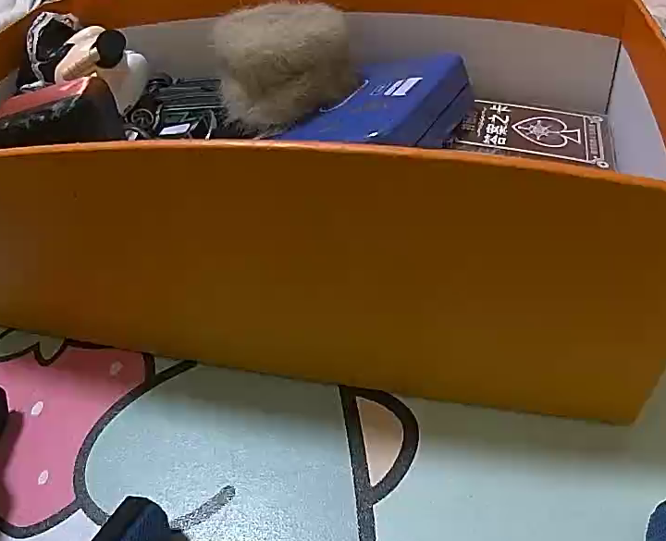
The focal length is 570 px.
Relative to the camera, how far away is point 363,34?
0.226 metres

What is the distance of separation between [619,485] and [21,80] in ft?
0.928

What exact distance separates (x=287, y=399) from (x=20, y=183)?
0.288 ft

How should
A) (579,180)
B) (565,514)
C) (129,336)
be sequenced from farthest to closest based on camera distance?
(129,336)
(565,514)
(579,180)

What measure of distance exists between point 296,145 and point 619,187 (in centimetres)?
5.5

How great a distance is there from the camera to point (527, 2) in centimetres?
19.8

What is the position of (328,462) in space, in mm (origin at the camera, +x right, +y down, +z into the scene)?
(-2, 45, 130)

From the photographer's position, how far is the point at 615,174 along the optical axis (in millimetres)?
84

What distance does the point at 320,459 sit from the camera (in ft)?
0.429

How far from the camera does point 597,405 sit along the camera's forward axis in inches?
4.86

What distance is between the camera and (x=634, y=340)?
10.5 centimetres

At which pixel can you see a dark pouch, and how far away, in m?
(48, 116), 0.165 m

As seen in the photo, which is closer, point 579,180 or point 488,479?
point 579,180

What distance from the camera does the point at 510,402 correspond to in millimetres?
131

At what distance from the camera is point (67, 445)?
0.140m

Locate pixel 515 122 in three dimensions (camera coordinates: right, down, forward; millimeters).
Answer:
(72, -61, 216)

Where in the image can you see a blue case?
(390, 102)

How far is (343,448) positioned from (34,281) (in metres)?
0.101

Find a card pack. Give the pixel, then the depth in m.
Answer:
(538,134), 0.209 m
